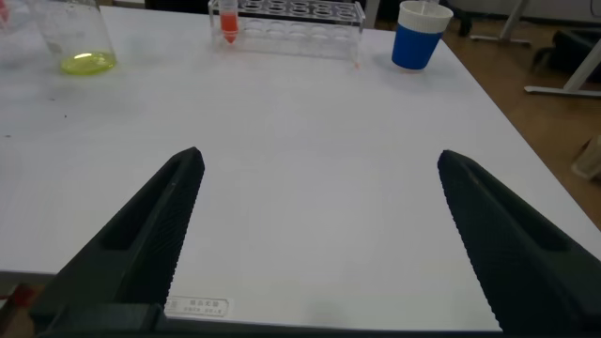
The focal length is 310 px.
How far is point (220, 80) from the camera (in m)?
0.435
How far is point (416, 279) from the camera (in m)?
0.239
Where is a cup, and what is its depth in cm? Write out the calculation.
Pixel: (424, 17)
Opposite edges: (396, 32), (439, 38)
Size in the image = sqrt((439 - 396)^2 + (38 - 32)^2) = 43 px
True size ≈ 6.3 cm
Distance from the camera = focal length * true size / size in the image = 310 * 6.3 / 43 = 45.4 cm
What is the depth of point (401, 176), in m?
0.321
